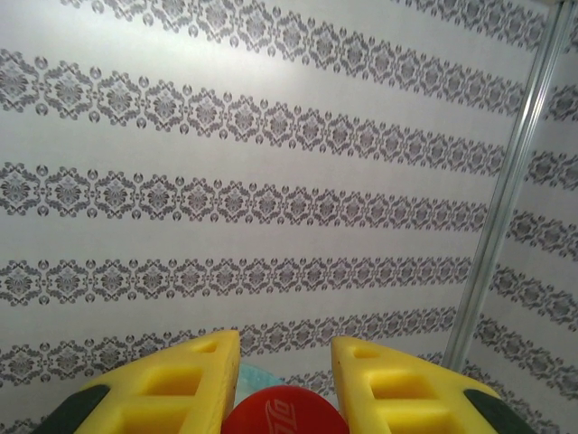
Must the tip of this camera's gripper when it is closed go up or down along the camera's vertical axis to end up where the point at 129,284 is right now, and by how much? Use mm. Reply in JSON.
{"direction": "down", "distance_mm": 67}

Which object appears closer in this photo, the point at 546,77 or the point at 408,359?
the point at 408,359

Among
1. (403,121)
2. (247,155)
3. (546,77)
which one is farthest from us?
(546,77)

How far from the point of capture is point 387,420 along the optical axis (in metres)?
0.056

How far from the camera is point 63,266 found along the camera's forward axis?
0.513m

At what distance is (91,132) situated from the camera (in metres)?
0.480

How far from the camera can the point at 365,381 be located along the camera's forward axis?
0.066 m

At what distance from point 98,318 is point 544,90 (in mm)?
979

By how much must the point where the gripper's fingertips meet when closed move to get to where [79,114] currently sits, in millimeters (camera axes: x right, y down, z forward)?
(-271, -175, 374)

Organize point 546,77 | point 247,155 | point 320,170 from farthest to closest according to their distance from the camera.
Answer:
point 546,77 → point 320,170 → point 247,155

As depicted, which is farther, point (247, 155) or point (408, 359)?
point (247, 155)

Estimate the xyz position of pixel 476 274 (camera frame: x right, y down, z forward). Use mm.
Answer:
(480, 135, 875)

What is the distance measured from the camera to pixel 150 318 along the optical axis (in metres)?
0.589

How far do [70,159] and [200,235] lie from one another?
0.214m

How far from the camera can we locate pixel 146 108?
49.9 centimetres

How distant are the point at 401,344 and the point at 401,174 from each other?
1.387ft

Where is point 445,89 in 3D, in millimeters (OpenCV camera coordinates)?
(322, -257, 697)

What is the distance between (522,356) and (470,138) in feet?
1.635

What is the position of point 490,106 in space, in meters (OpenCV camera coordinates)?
(0.447, -0.244, 0.756)

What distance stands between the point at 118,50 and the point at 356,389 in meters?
0.529

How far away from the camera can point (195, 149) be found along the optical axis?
541mm

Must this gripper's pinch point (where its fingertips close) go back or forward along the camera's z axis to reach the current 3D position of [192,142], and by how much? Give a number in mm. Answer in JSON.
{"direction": "forward", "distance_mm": 444}

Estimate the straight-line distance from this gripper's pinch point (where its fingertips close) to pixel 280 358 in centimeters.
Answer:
67.6

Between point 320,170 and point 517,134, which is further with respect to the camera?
point 517,134

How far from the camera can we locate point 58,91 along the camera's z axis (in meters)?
0.452

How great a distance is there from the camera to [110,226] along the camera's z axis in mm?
524

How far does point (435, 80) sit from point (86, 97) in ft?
1.987
